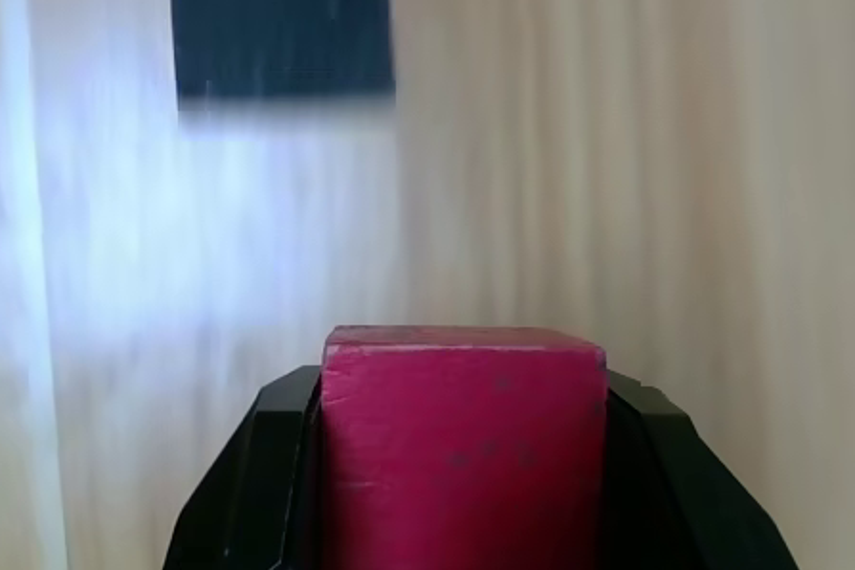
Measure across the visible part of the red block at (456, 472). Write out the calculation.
Real span ~ 4.0 cm
Opposite edges: (325, 472), (598, 474)
Span in pixels = sqrt((598 - 325)**2 + (474 - 472)**2) = 273 px
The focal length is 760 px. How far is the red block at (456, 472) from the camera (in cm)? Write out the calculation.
Depth = focal length * real span / span in pixels = 760 * 4.0 / 273 = 11.1 cm
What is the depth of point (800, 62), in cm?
18.0
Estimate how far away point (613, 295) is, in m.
0.176
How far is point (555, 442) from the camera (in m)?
0.108
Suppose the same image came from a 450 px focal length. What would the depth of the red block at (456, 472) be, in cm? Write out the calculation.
Depth = focal length * real span / span in pixels = 450 * 4.0 / 273 = 6.6 cm
